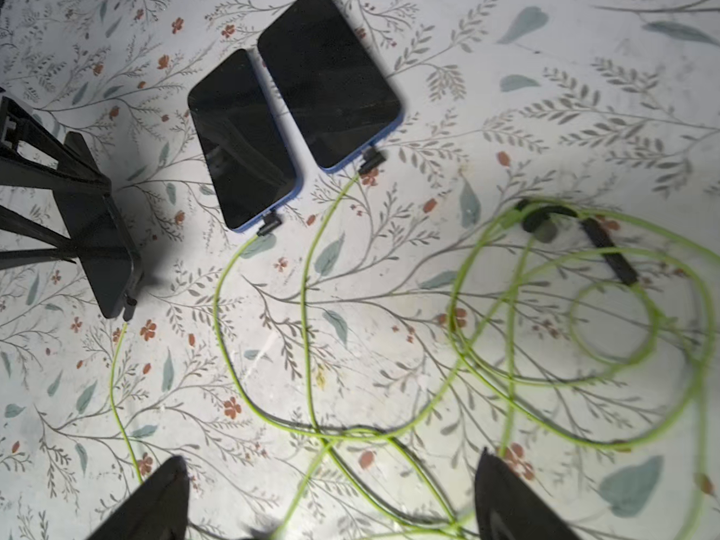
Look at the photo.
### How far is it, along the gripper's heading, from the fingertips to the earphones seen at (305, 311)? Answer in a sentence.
The forward offset of the earphones seen at (305, 311) from the gripper's fingertips along the gripper's axis is 15.3 cm.

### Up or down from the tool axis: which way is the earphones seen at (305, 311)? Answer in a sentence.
In gripper coordinates, pointing straight at the earphones seen at (305, 311) requires the gripper to move down.

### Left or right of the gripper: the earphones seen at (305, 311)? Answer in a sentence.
The lateral correction needed for the earphones seen at (305, 311) is to the left.

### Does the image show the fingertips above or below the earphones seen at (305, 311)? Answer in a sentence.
The fingertips appear below the earphones seen at (305, 311) in the image.

